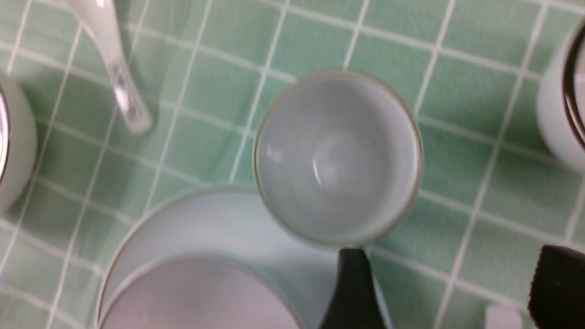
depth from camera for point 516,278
225mm

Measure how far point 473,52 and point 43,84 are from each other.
289mm

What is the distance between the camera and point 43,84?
299mm

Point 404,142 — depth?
239mm

